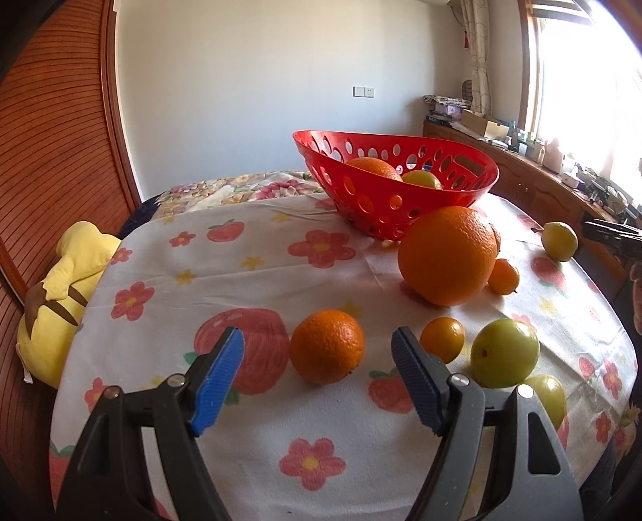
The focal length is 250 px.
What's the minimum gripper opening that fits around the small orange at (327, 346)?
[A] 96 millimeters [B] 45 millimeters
B
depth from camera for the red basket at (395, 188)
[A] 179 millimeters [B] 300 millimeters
A
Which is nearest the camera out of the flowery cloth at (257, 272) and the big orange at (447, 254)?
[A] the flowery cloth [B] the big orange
B
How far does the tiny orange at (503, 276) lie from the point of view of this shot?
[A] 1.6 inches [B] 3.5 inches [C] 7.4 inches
C
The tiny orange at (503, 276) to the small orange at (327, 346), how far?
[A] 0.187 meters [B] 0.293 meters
A
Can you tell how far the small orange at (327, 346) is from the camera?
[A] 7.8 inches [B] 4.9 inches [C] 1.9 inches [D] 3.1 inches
B
